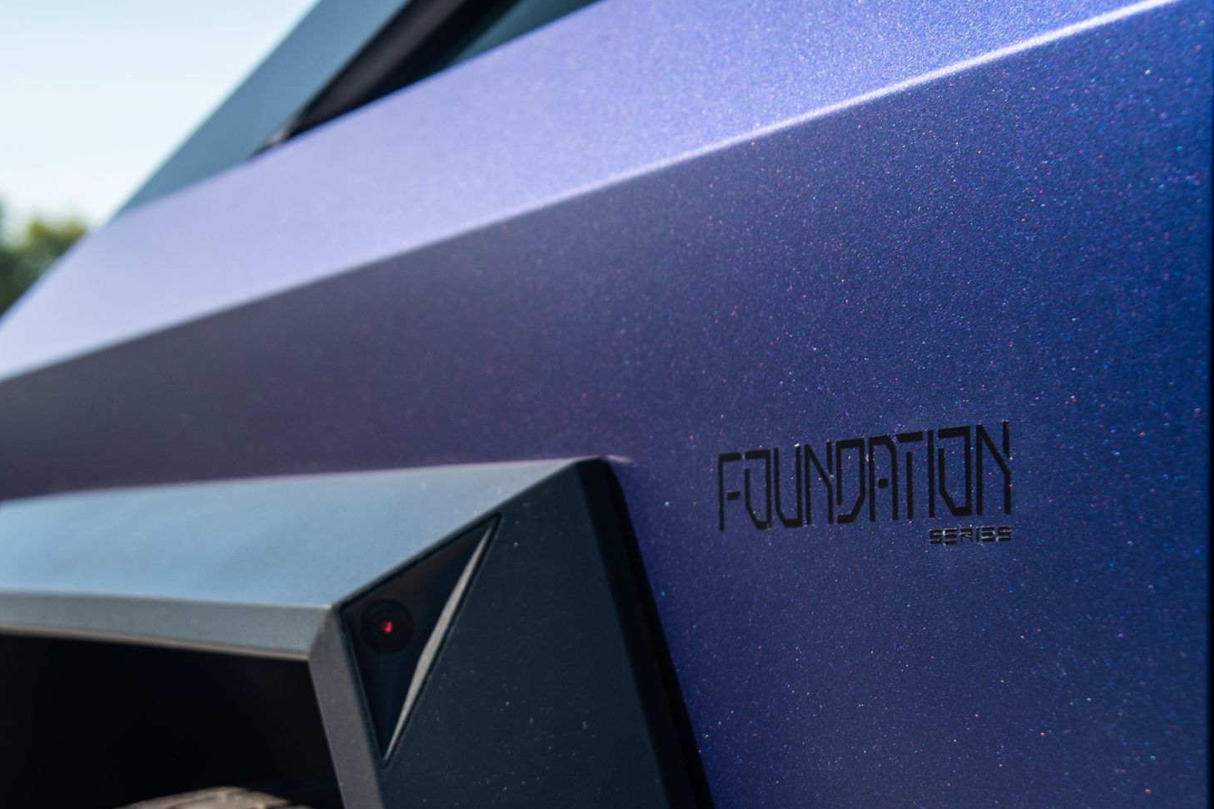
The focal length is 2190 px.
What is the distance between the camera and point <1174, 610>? approx. 111.2 centimetres
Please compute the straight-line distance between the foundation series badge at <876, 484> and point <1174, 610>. approx. 16.4 centimetres
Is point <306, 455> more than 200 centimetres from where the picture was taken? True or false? false
